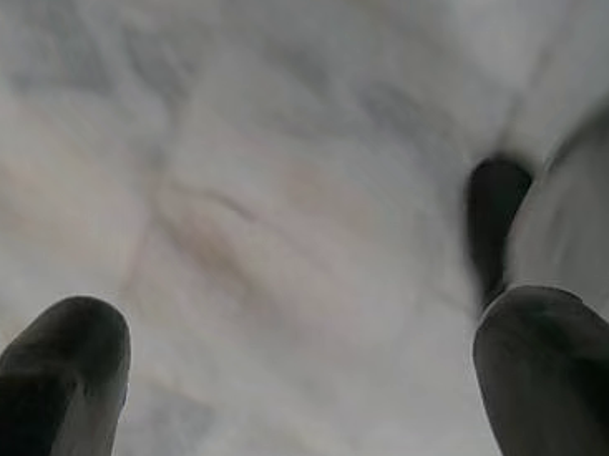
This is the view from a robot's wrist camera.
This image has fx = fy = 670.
Prompt: the camera and point <229, 135> more than 300 mm apart? Answer in JSON.
Response: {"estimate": true}

Prompt: At what distance from the camera does point <309, 120> appear (millimetres)? Answer in JSON.
Response: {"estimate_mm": 614}

Prompt: If I'm looking through this camera, how far away is point <437, 309> (millimetres)? Answer in JSON.
Response: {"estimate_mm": 611}

